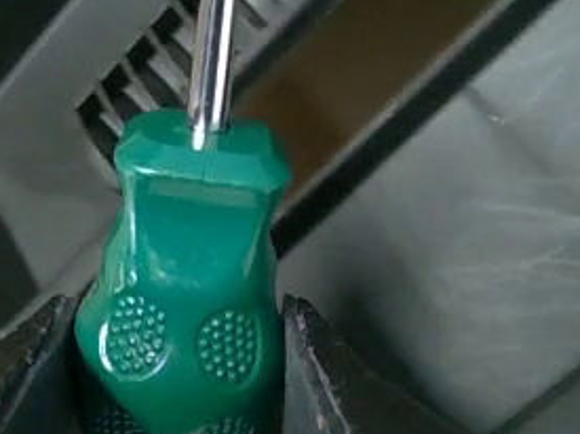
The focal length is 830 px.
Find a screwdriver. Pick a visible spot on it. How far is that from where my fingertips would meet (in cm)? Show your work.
Where the fingertips would meet: pixel (182, 317), depth ≈ 14.9 cm
Screwdriver: pixel (178, 327), depth ≈ 11.7 cm
Forward = object depth - fingertip depth = 11.7 - 14.9 = -3.2 cm
Right of the fingertips ≈ 0.1 cm
Down from the fingertips ≈ -0.2 cm
Distance = √(forward² + right² + down²) = √((-3.2)² + 0.1² + (-0.2)²) = 3.2 cm
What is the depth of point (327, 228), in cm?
18.9
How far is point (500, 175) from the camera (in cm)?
17.1
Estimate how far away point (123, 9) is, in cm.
24.0
